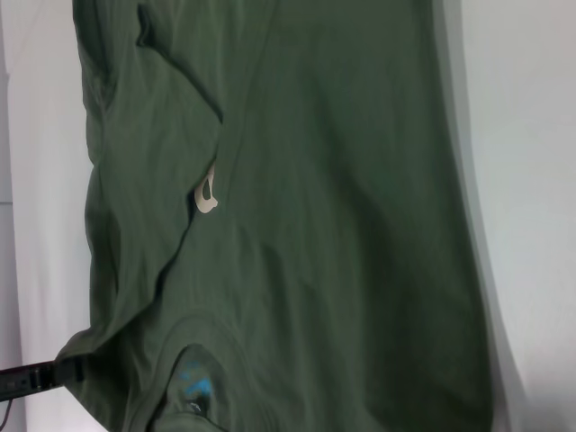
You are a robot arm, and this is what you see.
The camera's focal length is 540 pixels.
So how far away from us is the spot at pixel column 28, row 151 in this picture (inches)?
About 32.2in from the camera.
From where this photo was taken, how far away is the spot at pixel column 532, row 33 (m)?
Somewhere near 0.186m.
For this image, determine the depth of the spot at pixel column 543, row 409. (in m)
Approximately 0.187m.
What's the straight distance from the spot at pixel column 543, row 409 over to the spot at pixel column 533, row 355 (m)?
roughly 0.018m
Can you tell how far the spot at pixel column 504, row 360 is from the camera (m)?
0.198m, roughly.
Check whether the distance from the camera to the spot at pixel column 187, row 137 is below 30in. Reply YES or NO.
YES
